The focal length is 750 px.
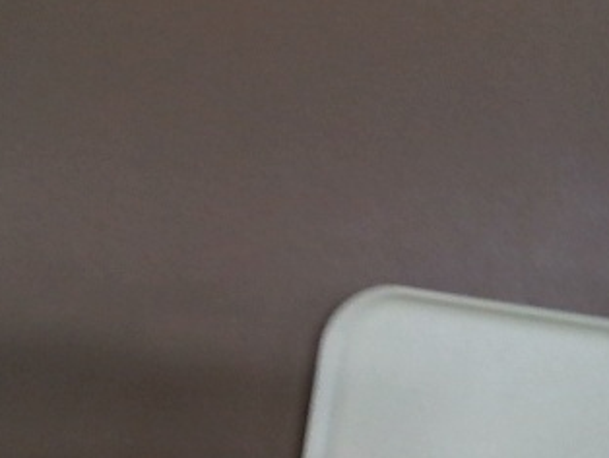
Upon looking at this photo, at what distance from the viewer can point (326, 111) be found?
36.7 centimetres

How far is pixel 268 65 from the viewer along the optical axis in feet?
1.220

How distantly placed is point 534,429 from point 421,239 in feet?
0.340

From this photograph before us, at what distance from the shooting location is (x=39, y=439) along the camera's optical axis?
1.187ft

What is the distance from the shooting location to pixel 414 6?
0.370m

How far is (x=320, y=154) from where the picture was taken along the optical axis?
0.366 metres

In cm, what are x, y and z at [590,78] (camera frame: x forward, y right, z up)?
(36.0, 13.2, 6.9)

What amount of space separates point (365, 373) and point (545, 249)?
102 millimetres

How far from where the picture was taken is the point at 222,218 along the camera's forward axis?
0.366 metres

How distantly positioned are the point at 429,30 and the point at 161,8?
12.8 cm

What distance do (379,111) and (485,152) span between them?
0.176 ft

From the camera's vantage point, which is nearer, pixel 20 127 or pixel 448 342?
pixel 448 342

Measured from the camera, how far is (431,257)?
35.7 centimetres

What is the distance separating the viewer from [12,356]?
36.7 cm

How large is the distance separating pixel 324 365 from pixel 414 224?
0.259 ft

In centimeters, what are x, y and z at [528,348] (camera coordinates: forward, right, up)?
(34.6, 10.4, -5.6)

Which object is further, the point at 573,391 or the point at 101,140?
the point at 101,140

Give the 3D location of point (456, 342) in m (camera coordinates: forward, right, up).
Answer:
(0.349, 0.071, -0.053)

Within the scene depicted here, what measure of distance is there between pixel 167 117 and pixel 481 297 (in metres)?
0.173

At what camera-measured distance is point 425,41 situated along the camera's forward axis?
1.206 ft

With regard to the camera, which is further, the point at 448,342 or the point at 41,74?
the point at 41,74
